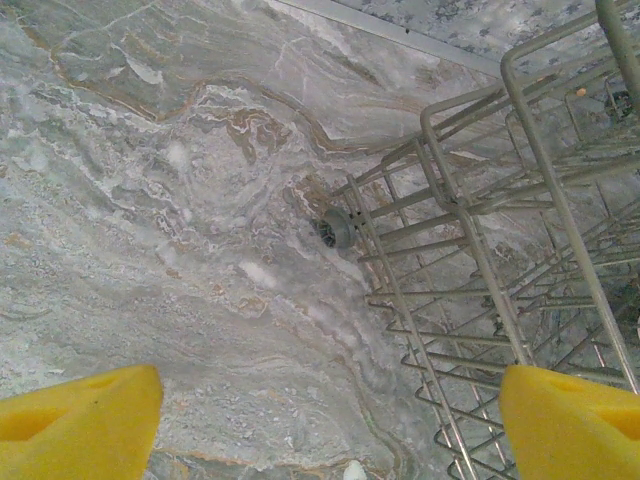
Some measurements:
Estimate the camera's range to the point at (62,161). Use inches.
about 10.6 in
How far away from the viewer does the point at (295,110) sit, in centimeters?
about 34.8 cm
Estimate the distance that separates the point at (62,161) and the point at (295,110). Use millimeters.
about 185 mm
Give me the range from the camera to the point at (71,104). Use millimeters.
about 276 mm
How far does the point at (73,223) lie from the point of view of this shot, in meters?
about 0.265 m
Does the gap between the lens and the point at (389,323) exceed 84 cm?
no
